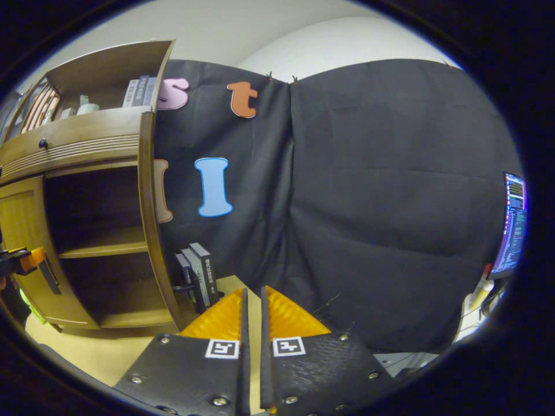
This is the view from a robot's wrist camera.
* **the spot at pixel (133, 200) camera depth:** 0.520m
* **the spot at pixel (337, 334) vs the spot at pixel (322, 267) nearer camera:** the spot at pixel (337, 334)
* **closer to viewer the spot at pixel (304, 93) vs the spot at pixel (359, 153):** the spot at pixel (359, 153)
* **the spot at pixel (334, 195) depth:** 0.782m
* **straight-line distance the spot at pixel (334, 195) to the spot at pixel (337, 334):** 0.761m
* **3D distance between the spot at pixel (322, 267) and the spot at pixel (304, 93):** 1.088m
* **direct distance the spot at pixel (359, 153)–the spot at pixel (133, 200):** 0.908m
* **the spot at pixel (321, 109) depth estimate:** 0.824m
